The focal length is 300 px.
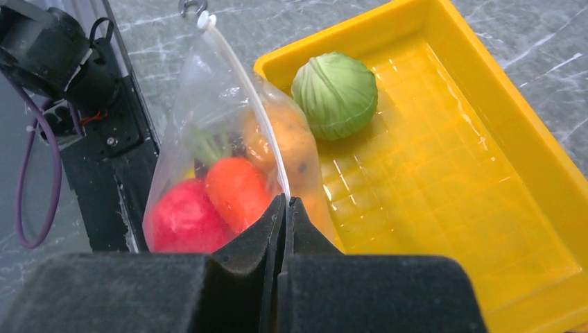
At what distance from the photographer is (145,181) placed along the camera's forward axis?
1.291 ft

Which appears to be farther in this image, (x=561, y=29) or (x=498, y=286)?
(x=561, y=29)

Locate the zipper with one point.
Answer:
(253, 104)

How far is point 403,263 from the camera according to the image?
0.107 feet

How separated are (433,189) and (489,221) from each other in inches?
2.68

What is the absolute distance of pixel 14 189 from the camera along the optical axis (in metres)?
0.41

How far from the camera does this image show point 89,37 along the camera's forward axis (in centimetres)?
45.6

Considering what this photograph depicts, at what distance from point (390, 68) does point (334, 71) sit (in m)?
0.13

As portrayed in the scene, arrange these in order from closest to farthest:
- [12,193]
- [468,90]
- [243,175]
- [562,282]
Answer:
1. [243,175]
2. [562,282]
3. [468,90]
4. [12,193]

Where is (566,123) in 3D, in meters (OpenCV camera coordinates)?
(0.322, -0.050, 0.358)

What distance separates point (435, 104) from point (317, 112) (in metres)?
0.17

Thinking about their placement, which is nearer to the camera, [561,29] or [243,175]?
[243,175]

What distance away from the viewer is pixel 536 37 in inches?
15.53

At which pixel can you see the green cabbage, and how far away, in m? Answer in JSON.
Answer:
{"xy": [335, 94], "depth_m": 0.308}

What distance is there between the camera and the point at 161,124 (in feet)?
1.38

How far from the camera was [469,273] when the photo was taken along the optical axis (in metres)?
0.32

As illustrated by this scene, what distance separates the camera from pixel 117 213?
382mm

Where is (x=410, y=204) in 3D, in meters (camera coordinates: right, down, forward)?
(0.129, 0.046, 0.350)

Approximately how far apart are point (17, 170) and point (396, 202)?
0.52 metres
